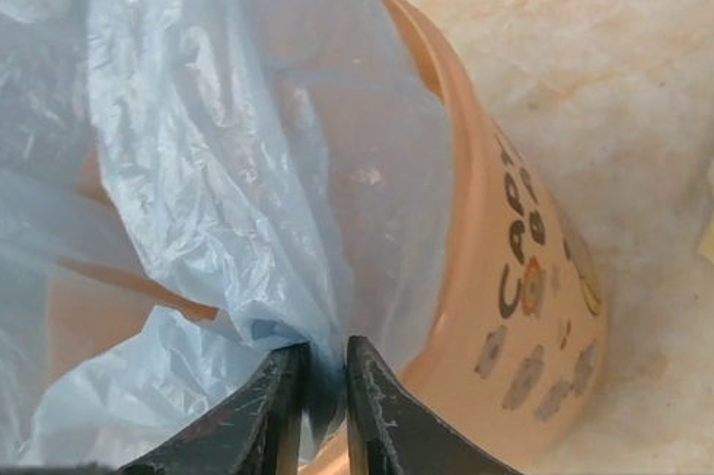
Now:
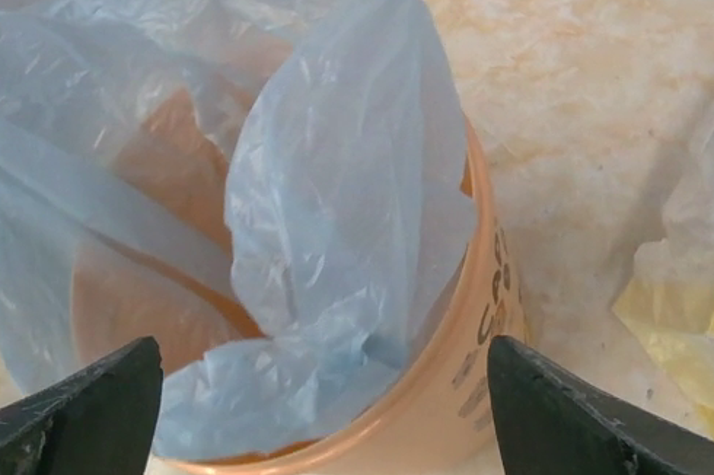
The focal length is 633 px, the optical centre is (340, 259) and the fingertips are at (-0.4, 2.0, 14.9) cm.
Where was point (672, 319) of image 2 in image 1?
out of view
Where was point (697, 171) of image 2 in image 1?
out of view
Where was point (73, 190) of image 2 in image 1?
out of view
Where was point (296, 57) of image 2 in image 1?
out of view
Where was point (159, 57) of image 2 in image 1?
[64, 42]
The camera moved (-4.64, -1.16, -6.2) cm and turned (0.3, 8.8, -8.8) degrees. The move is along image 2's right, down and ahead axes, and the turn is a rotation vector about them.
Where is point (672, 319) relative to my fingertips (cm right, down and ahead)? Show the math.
Same point in image 1: out of view, so can't triangulate
Depth by eye ≈ 34.3 cm
Right of the camera ≈ 18.2 cm
Down from the camera ≈ 3.3 cm
From the fingertips = (right, down, depth) - fingertips = (18.2, 3.3, 34.3) - (-0.4, 2.0, 14.9) = (18.6, 1.3, 19.4) cm
Between the fingers? no
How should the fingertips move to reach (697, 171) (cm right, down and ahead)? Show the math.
Same point in image 1: out of view, so can't triangulate
Depth by eye ≈ 30.8 cm
Right of the camera ≈ 17.6 cm
Down from the camera ≈ -4.3 cm
From the fingertips = (right, down, depth) - fingertips = (17.6, -4.3, 30.8) - (-0.4, 2.0, 14.9) = (18.0, -6.3, 15.9) cm
Between the fingers? no
